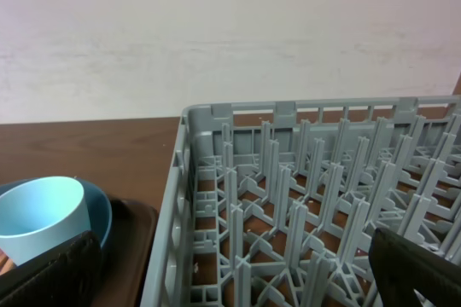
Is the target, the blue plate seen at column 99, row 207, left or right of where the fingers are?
left
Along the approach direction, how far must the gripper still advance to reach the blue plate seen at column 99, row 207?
approx. 17.7 centimetres
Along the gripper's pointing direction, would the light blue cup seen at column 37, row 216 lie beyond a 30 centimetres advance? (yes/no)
no
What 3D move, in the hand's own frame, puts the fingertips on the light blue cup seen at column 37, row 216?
18.9 centimetres to the left, 9.8 centimetres down and 14.6 centimetres forward
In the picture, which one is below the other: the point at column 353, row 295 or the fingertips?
the point at column 353, row 295
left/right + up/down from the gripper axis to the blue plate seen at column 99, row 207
14.3 centimetres to the left and 10.9 centimetres down
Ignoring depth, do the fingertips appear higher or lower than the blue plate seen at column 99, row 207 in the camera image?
lower
